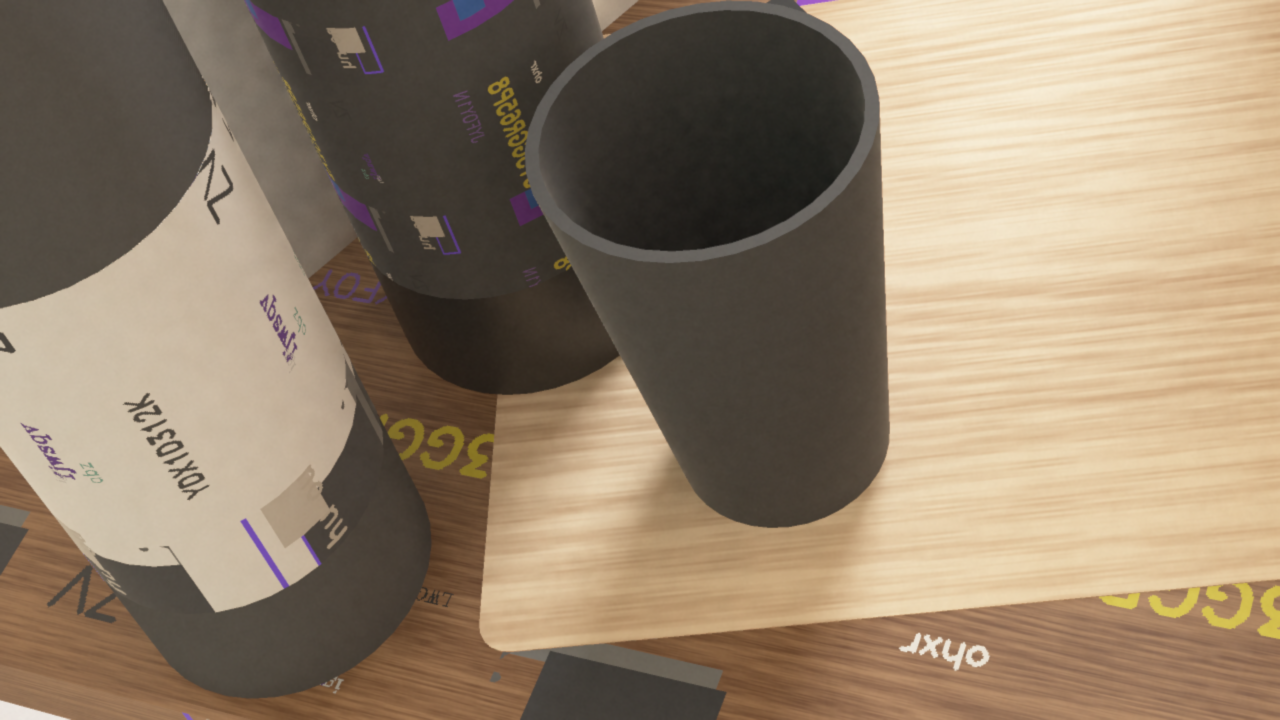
measured distance the cup at (755,312) to the point at (273,297): 10.1 centimeters
the cup at (755,312) depth: 42.5 centimeters
depth reading for the point at (165,654): 50.4 centimeters
the point at (192,509) / the point at (165,654) distance: 7.6 centimeters
real distance the point at (206,629) to the point at (1206,566): 23.0 centimeters
the point at (273,297) depth (from camera): 43.2 centimeters
depth at the point at (206,629): 47.9 centimeters
the point at (162,192) vs the point at (199,587) nearer: the point at (162,192)
